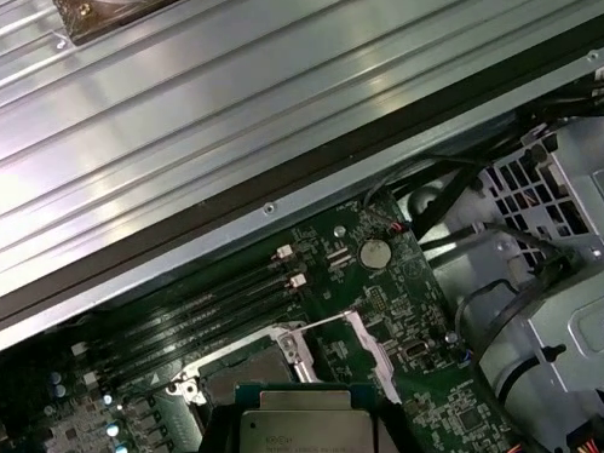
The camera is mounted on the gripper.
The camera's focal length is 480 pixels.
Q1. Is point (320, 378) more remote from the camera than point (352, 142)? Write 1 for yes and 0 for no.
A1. 1

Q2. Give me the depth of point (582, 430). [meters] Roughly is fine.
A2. 0.29 meters

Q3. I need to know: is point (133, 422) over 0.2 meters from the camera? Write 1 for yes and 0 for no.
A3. 1

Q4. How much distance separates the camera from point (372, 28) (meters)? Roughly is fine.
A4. 0.38 meters

